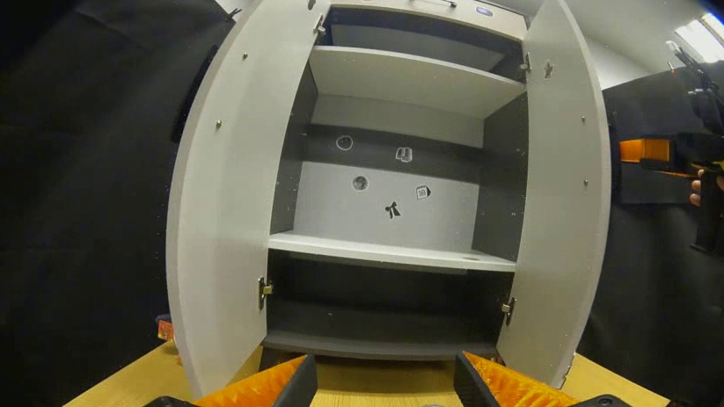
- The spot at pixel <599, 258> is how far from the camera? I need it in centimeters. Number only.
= 25.3
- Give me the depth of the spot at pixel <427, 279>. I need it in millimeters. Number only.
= 672
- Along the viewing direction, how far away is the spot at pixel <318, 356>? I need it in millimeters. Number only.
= 540
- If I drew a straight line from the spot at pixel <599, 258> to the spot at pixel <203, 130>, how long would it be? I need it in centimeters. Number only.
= 45.6
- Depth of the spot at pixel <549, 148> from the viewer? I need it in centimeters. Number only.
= 39.2
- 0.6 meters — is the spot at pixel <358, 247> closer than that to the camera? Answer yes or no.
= yes
